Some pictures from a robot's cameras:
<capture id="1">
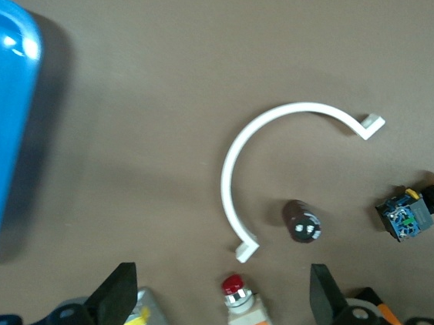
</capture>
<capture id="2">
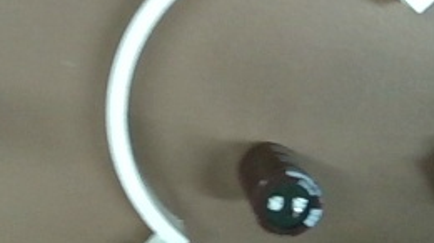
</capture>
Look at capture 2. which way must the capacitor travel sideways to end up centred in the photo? Left.
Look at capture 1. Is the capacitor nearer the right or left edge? Right.
